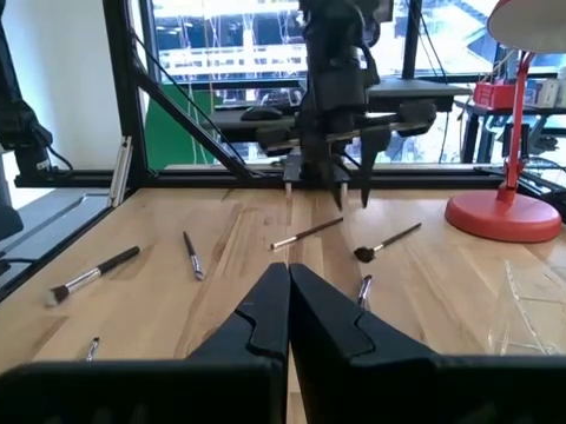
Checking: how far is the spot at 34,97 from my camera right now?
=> 278.6 cm
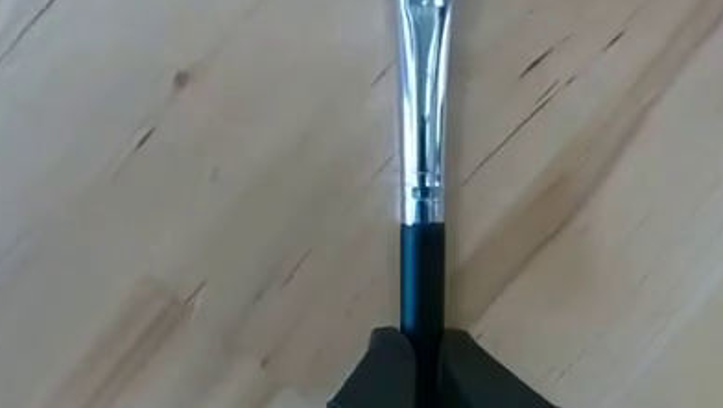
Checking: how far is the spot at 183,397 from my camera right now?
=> 9.4 cm
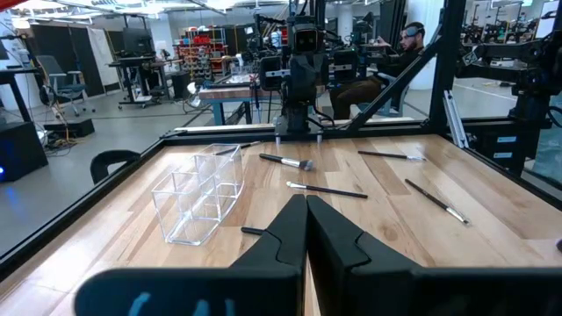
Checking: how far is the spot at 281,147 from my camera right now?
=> 70.9 cm
